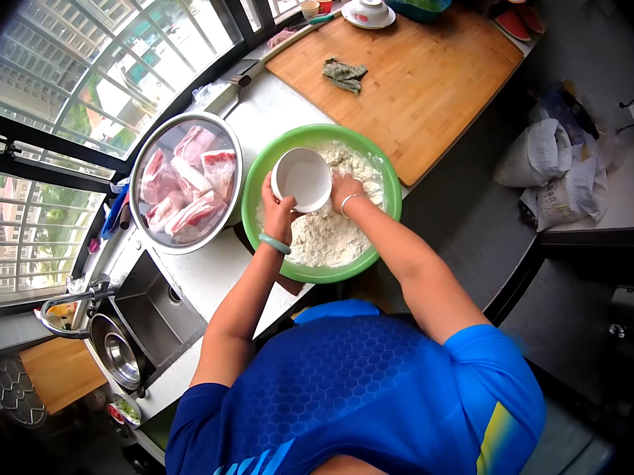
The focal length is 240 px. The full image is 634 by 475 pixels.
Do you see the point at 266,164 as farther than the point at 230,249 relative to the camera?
No

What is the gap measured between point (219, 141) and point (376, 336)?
1.743 ft

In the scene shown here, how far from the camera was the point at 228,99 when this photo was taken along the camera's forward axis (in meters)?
0.59

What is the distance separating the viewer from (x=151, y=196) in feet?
1.73

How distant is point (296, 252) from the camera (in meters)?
0.56

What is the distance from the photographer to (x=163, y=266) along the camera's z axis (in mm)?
627

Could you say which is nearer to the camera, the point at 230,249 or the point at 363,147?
the point at 363,147

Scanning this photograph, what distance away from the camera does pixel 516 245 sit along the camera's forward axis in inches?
47.44

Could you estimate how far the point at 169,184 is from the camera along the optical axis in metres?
0.53

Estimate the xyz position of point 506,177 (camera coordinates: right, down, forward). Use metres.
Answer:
(1.165, -0.355, 1.131)

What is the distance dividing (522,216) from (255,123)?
160.2cm

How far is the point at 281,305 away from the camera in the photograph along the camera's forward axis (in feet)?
1.99

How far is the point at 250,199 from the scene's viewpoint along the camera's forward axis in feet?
1.67

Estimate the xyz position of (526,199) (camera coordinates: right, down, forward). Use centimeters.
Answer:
(130.1, -21.9, 108.0)

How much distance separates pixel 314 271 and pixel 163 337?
77.2 cm

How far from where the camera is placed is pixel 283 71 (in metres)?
0.58

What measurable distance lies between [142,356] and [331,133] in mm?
1019

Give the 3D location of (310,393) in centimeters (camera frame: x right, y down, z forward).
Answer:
(-0.6, 14.3, 19.0)

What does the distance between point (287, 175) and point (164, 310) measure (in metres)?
0.78

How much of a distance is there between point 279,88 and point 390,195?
0.44 metres

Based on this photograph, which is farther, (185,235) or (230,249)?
(230,249)
